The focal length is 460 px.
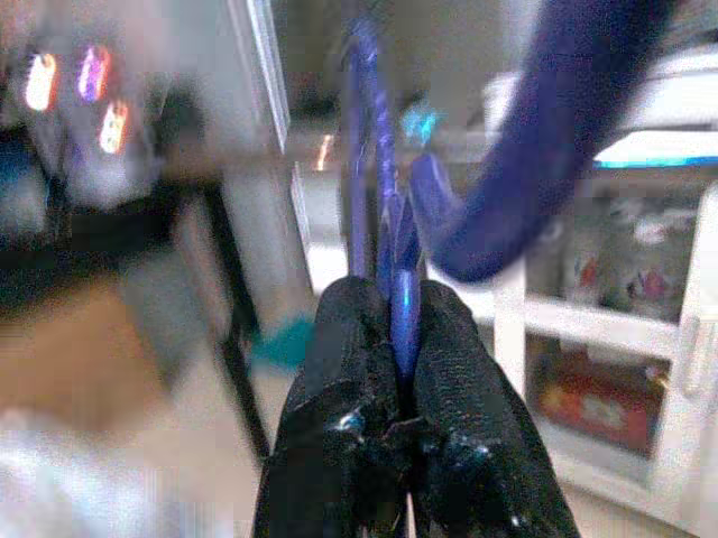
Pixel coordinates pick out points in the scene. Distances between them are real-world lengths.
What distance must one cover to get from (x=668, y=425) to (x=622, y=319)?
0.645 feet

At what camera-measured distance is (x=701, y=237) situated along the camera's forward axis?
0.604 meters

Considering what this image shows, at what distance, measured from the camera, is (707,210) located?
590 mm

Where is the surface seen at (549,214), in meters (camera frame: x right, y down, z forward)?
(0.029, -0.007, 0.067)

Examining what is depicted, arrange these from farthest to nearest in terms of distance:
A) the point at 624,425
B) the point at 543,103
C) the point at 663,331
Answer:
the point at 624,425 → the point at 663,331 → the point at 543,103

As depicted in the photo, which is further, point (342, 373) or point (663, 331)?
point (663, 331)

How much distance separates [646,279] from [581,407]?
374mm

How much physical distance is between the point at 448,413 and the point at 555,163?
38mm

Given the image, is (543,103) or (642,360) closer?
(543,103)

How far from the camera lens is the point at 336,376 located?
0.208ft

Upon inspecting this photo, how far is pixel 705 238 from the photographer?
0.602 meters

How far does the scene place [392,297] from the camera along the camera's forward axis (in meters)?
0.079

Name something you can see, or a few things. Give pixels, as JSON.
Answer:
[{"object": "blue hanger", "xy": [393, 240]}]

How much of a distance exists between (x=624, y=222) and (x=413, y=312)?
79.8 centimetres

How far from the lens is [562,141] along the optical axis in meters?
0.062

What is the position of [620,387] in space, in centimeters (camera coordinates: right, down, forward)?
(52.1, 24.2, 87.7)

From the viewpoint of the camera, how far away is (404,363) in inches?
2.78

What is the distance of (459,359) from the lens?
0.069 meters
